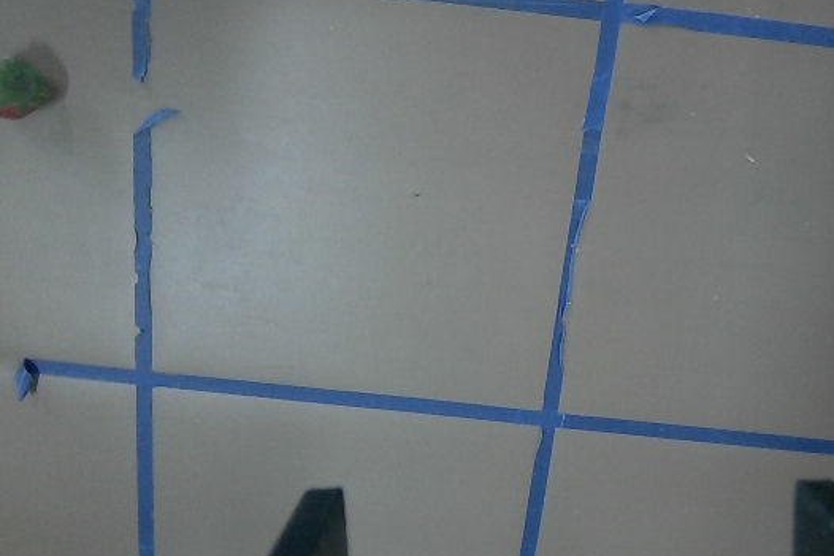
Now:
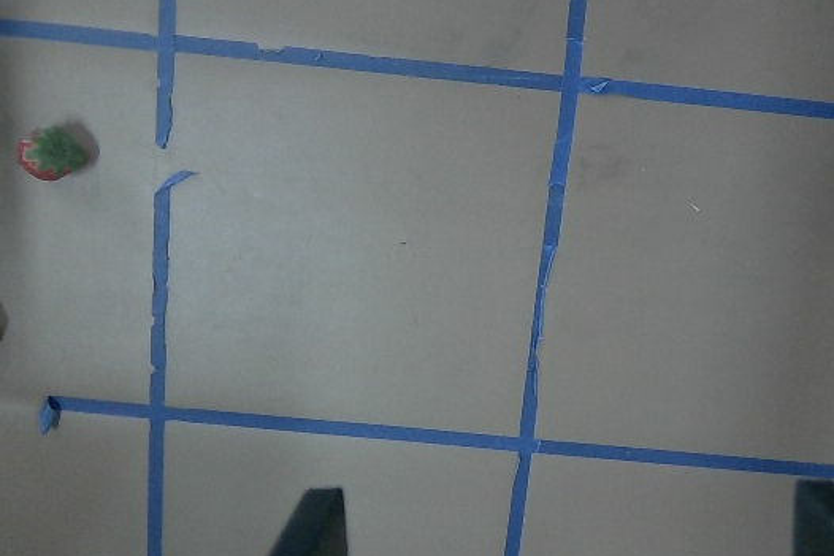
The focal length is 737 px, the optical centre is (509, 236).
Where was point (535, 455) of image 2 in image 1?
[558, 430]
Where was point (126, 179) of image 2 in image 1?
[100, 118]
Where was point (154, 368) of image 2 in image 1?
[139, 330]
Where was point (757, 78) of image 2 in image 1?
[829, 8]
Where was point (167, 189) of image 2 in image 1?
[147, 129]
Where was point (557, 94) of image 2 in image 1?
[596, 23]
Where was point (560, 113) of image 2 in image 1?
[599, 46]
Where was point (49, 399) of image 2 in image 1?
[26, 362]
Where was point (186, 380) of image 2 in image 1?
[174, 344]
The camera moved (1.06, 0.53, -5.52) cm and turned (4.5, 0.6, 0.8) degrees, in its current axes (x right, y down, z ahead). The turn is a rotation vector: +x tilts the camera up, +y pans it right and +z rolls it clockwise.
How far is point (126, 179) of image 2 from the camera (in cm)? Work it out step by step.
Match in image 1: (100, 118)
Lens distortion: small
Without the rotation = (100, 118) rotated by (-4.5, -0.6, -0.8) degrees = (92, 182)
Shift in x = 92 - 126 = -34 px
Pixels from centre = 92 - 509 = -417 px
Depth = (focal length * move right - pixels from centre * move ahead) / shift = (737 * 1.06 - (-417) * (-5.52)) / (-34) = (781.22 - 2301.84) / (-34) = -1520.62 / (-34) = 44.7 cm
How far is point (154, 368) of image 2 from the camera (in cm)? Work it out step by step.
Match in image 1: (139, 330)
Lens distortion: small
Without the rotation = (139, 330) rotated by (-4.5, -0.6, -0.8) degrees = (126, 396)
Shift in x = 126 - 154 = -28 px
Pixels from centre = 126 - 509 = -383 px
Depth = (focal length * move right - pixels from centre * move ahead) / shift = (737 * 1.06 - (-383) * (-5.52)) / (-28) = (781.22 - 2114.16) / (-28) = -1332.94 / (-28) = 47.6 cm
